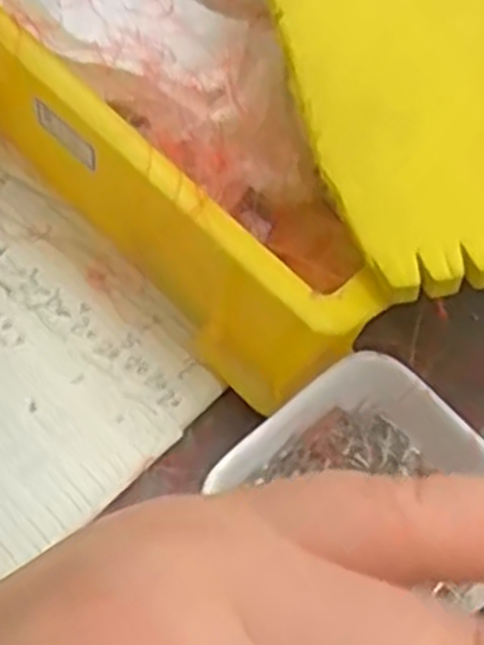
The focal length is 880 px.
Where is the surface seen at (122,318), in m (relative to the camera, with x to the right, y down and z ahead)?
(-0.042, -0.002, 0.307)

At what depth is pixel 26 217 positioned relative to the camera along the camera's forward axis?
323mm

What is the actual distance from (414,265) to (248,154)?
0.111 meters

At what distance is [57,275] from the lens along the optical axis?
31.2cm

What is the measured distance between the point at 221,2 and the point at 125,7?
5.6 centimetres

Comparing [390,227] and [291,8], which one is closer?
[390,227]

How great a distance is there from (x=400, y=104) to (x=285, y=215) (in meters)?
0.091

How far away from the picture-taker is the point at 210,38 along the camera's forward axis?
330 mm

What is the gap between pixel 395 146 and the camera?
0.800 ft

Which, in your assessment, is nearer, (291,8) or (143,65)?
(291,8)

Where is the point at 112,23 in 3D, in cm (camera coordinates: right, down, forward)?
(-4.7, -11.0, 31.4)

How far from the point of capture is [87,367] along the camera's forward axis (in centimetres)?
30.2

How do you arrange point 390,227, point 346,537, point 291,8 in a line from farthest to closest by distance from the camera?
1. point 291,8
2. point 390,227
3. point 346,537

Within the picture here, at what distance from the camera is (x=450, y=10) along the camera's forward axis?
261 mm

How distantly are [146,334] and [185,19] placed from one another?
4.88 inches

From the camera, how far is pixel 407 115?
0.807 feet

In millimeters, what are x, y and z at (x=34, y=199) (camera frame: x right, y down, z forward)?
(-79, -47, 329)

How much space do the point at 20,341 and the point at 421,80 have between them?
15.6 centimetres

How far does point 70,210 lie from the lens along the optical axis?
13.00 inches

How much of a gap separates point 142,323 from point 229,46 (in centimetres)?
11.2

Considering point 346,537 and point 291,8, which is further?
point 291,8

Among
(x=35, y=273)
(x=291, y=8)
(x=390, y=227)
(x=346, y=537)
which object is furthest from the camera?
(x=35, y=273)

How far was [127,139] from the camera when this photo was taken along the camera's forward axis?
0.245 meters
